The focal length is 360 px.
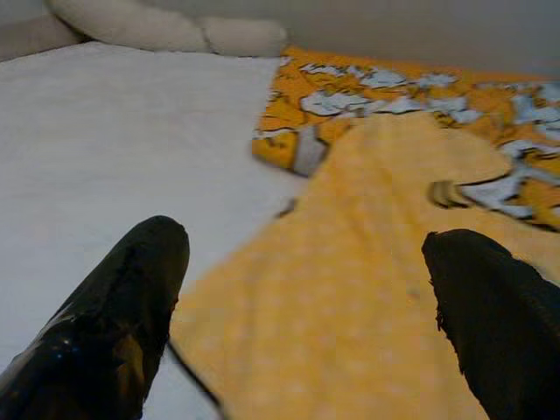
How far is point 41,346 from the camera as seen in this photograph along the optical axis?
5.5cm

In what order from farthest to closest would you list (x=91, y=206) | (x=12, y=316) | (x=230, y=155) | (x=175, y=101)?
(x=175, y=101) → (x=230, y=155) → (x=91, y=206) → (x=12, y=316)

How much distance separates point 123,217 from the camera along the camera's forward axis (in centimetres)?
40.5

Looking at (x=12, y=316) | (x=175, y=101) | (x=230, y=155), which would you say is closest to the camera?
(x=12, y=316)

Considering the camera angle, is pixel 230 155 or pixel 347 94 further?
pixel 347 94

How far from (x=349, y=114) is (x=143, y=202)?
0.430 metres

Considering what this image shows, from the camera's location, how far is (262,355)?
0.268 metres

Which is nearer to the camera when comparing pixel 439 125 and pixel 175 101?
pixel 439 125

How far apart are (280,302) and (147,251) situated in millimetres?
239

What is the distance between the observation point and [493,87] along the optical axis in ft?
3.276

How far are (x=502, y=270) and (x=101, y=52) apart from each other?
1.232 metres

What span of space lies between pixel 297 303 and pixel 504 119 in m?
0.701

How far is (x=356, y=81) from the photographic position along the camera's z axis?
92.6 centimetres

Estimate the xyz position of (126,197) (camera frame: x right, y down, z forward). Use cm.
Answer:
(-19.0, -1.2, 43.9)

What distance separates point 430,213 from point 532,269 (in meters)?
0.325

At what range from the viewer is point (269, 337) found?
0.918 ft

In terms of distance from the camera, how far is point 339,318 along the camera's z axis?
0.293 metres

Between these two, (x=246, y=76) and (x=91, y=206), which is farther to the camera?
(x=246, y=76)

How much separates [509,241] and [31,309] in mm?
433

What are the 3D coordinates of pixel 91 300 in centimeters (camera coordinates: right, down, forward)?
(-3.3, 1.6, 6.2)

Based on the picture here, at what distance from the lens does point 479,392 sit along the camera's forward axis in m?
0.077

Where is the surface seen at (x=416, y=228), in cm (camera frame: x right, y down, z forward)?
(14.2, 2.3, 36.9)

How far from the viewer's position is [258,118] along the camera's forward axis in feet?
2.260
